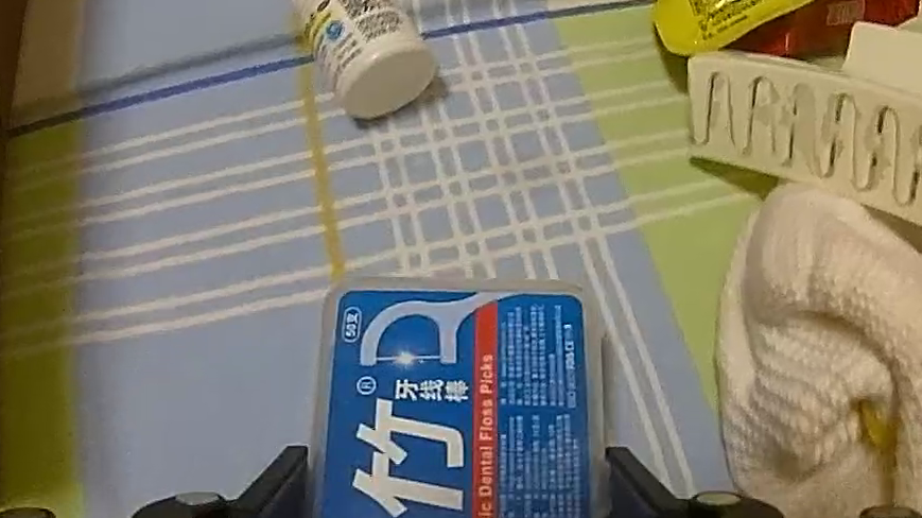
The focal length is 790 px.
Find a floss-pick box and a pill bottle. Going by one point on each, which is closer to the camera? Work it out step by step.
Floss-pick box: pixel (454, 490), depth: about 12.8 cm
Pill bottle: pixel (360, 46), depth: about 18.2 cm
Comparison: 12.8 < 18.2
Answer: floss-pick box
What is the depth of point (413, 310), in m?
0.144
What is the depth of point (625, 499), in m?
0.117
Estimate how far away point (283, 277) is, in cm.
17.8
